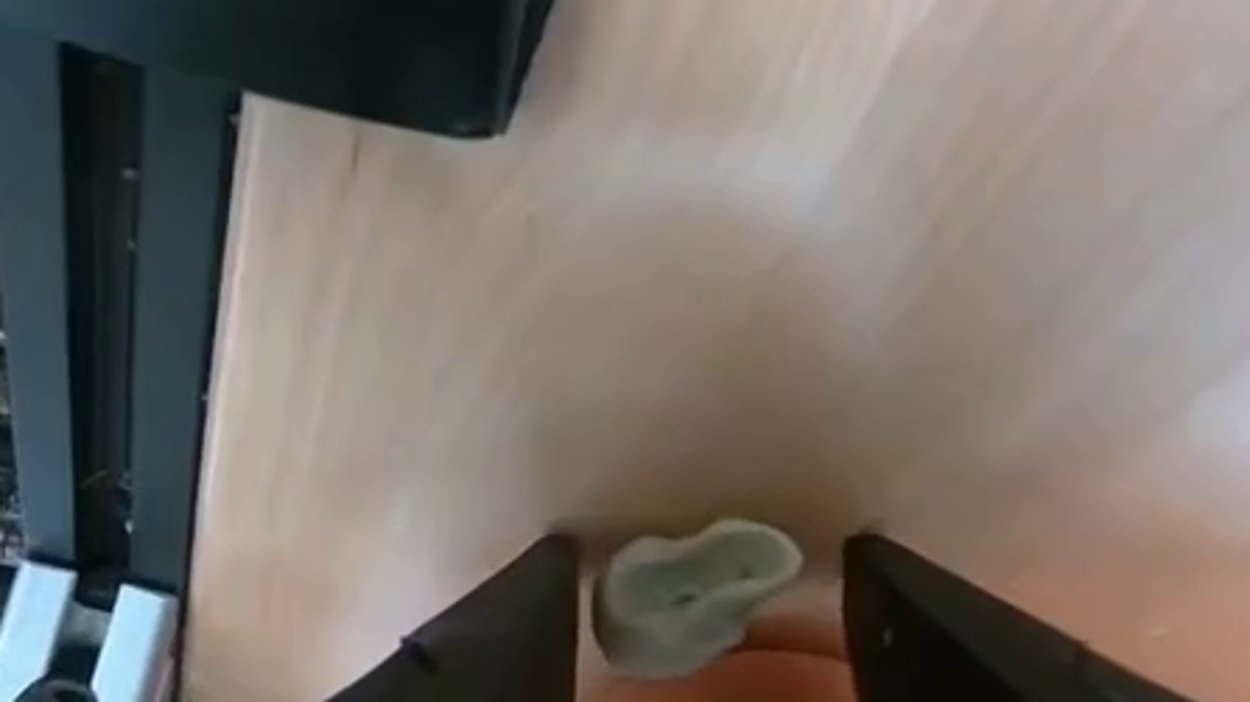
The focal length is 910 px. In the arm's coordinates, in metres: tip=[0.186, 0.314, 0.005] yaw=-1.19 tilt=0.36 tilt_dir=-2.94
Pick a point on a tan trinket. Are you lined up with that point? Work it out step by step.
Tan trinket: pixel (694, 594)
Spot straight below the gripper: (707, 565)
Error right in the image ≈ -0.001 m
Error up in the image ≈ 0.002 m
Image right, in the arm's axes = (cos(yaw), sin(yaw)) = (cos(-1.19), sin(-1.19)) = (0.372, -0.928)
Image up, in the arm's axes = (-sin(yaw), cos(yaw)) = (0.928, 0.372)
Move = error right × image right + error up × image up = -0.001 × (0.372, -0.928) + 0.002 × (0.928, 0.372) = (0.001, 0.002) m
Goal = tip + move = (0.186, 0.314) + (0.001, 0.002) = (0.187, 0.316) m
Distance to move = √(0.001² + 0.002²) = 0.002 m
Lined up (within 0.02 m)? 0.002 < 0.02, so yes
